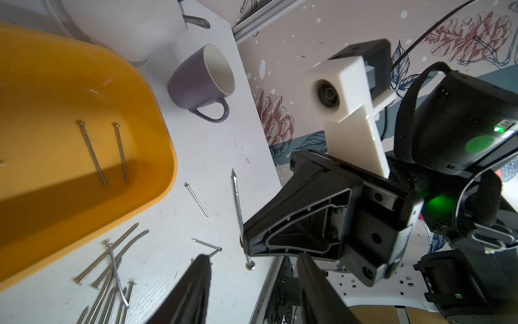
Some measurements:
For the jaws to reach the white holder at (126,24), they need to travel 14 cm left, 12 cm up and 18 cm forward.
Relative to the camera, the mug at (196,84) sits at a depth of 30 cm.
To line up on the mug at (196,84), the camera view shows the gripper should go up.
To center on the mug at (196,84), the arm must translate left.
